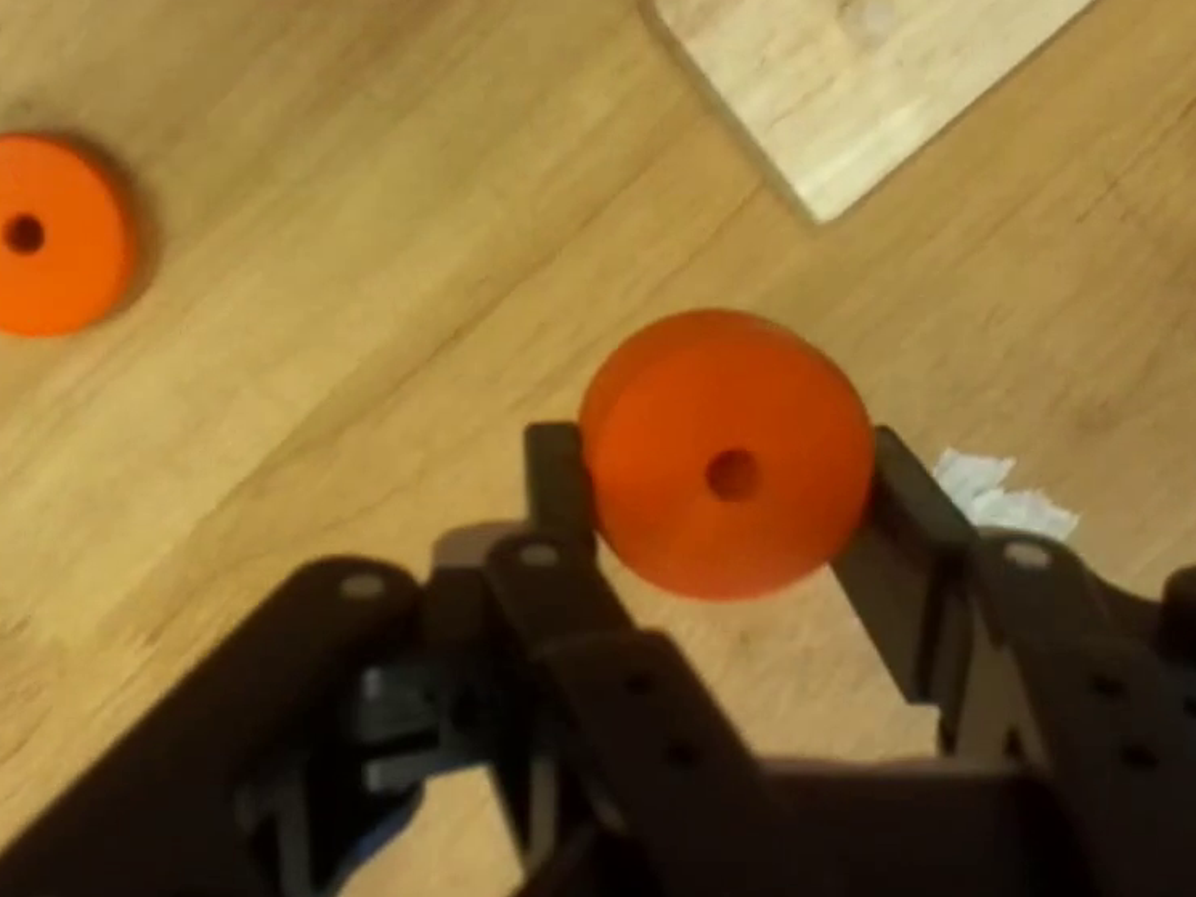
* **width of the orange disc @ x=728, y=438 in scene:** 3.7 cm
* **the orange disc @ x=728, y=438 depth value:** 14.9 cm
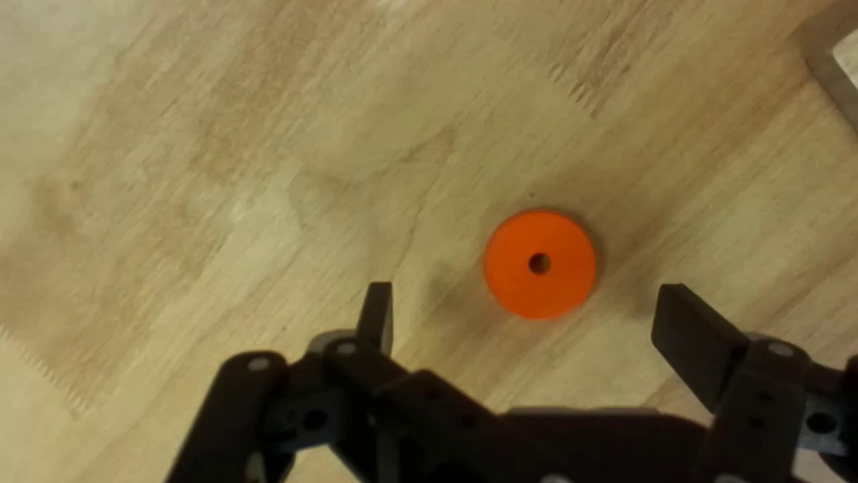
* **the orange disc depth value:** 16.6 cm
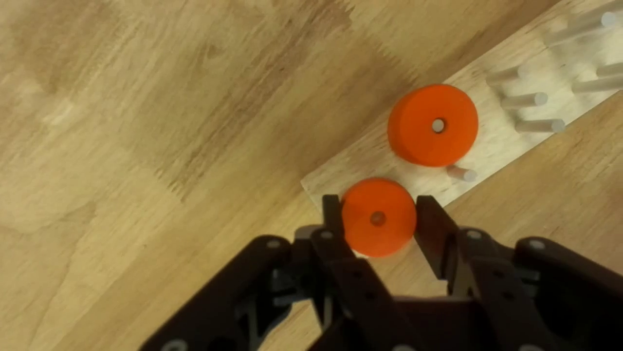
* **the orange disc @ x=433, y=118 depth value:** 15.8 cm
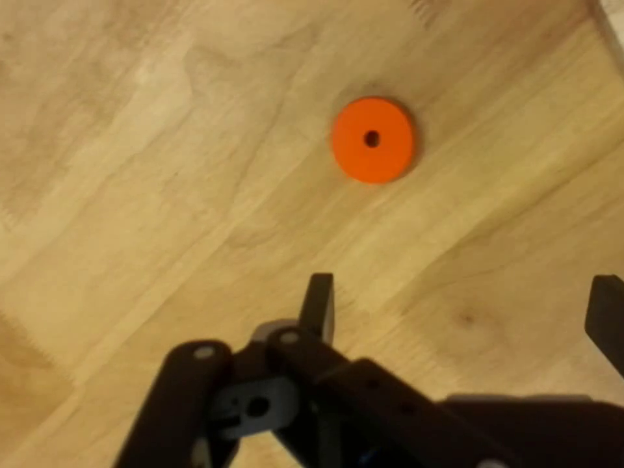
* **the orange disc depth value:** 21.0 cm
